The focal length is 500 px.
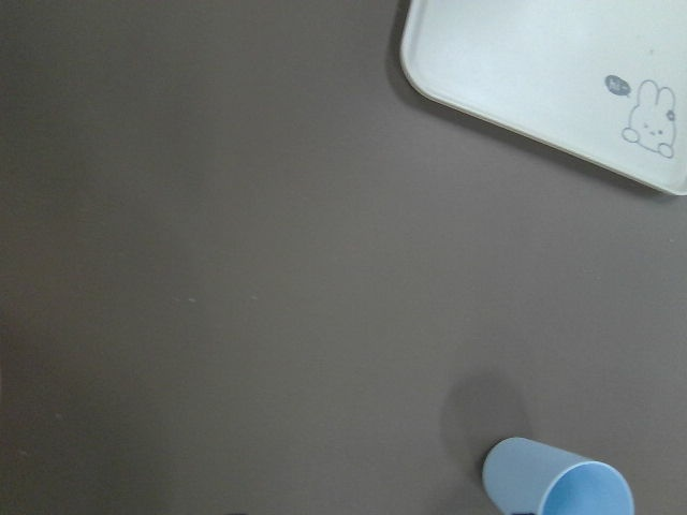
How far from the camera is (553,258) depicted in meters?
0.418

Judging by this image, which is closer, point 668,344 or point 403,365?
point 403,365

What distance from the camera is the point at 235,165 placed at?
0.347m

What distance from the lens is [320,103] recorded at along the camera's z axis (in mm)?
364

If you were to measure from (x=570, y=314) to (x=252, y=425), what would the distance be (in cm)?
27.5

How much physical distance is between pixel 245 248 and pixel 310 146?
0.088 m

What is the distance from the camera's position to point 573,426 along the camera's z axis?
422 mm

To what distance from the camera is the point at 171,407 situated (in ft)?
1.095

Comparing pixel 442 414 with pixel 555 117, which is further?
pixel 555 117

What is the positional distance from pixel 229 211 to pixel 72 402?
0.519ft

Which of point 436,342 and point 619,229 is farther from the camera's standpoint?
point 619,229

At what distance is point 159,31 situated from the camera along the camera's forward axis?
334mm

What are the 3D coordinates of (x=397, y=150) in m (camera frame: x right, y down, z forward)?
(0.041, -0.084, 0.380)

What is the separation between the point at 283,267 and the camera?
1.167 ft

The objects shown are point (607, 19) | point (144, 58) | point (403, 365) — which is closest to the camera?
point (144, 58)

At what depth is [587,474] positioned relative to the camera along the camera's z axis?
36.1 centimetres

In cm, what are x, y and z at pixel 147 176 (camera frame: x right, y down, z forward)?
(-13.0, -5.6, 33.1)

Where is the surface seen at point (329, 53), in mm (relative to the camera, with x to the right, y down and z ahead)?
(-11, -152, 366)

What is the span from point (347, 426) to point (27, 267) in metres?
0.239

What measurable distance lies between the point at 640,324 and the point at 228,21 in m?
0.421

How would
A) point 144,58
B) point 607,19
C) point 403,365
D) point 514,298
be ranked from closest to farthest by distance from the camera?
point 144,58 < point 403,365 < point 514,298 < point 607,19

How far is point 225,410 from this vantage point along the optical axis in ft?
1.128

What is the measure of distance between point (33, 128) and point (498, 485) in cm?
40.1
